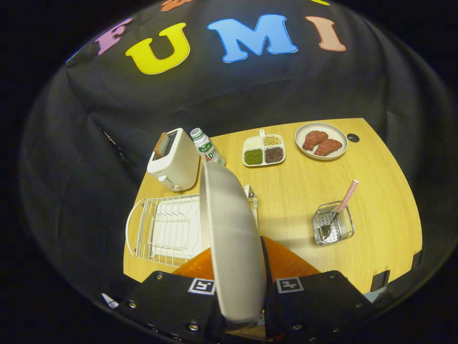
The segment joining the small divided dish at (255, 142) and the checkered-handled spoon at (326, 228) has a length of 43.2cm.
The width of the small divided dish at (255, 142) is 15.8cm.
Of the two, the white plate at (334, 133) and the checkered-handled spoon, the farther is the white plate.
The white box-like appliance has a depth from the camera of 44.7cm.
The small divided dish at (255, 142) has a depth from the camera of 59.9cm.
